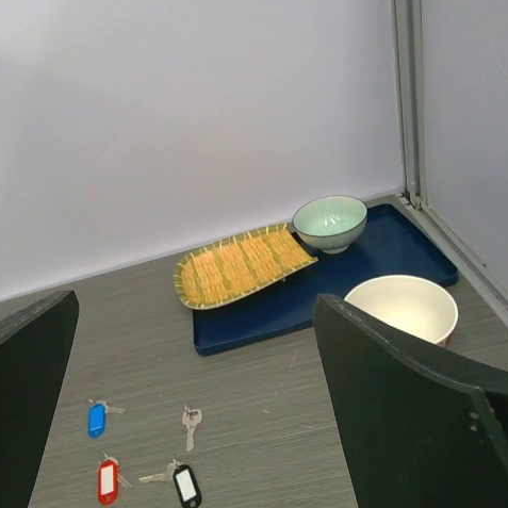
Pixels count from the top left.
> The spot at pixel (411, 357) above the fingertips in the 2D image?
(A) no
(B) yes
(A)
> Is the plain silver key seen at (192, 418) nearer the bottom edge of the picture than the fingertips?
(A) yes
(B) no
(A)
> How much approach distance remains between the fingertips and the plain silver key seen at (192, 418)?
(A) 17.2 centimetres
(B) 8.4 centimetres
(B)
